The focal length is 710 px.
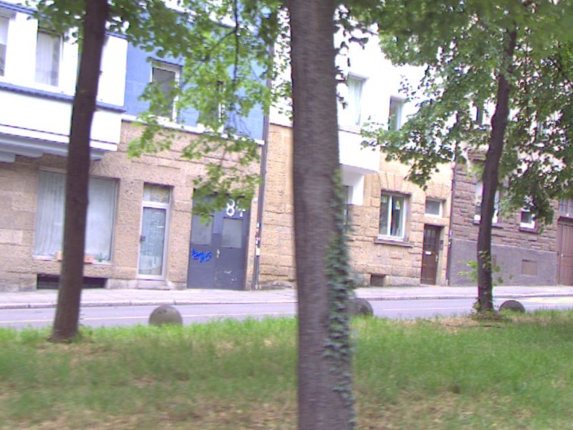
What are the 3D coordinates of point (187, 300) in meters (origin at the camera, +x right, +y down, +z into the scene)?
(-2.39, 1.97, 16.97)

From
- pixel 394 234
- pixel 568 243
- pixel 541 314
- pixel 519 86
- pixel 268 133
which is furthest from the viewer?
pixel 568 243

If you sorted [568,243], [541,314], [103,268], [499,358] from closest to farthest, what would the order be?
[499,358]
[541,314]
[103,268]
[568,243]

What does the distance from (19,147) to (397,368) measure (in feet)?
43.6

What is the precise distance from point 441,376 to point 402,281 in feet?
61.9

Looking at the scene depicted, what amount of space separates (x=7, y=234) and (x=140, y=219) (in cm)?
393

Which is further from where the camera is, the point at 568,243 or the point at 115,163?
the point at 568,243

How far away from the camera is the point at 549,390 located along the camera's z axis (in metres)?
6.11

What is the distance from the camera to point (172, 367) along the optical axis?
6.48 meters

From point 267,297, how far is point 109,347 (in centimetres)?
1192

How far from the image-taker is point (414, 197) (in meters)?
26.3

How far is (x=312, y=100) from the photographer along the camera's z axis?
13.1ft

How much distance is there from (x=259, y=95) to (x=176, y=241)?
12016 millimetres

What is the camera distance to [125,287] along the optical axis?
18277 millimetres

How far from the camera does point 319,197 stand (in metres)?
4.00

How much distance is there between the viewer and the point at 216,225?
21336 mm

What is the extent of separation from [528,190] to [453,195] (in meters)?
14.3

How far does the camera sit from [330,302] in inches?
154

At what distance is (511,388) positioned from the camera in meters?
6.00

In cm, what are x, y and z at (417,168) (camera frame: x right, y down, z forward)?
(199, -69, 1147)

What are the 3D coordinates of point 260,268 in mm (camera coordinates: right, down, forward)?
(-844, 1593, 22109)

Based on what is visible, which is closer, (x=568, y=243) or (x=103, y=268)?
(x=103, y=268)

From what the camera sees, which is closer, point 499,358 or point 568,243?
point 499,358
